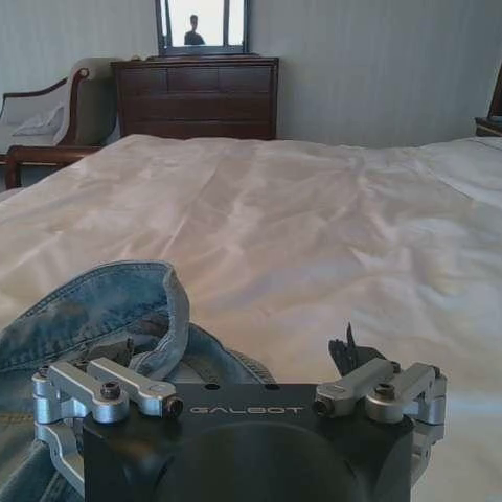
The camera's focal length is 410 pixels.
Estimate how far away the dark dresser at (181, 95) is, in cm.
291.9
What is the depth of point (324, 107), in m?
3.216
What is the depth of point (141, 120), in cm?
298.7
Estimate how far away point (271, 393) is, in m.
0.134
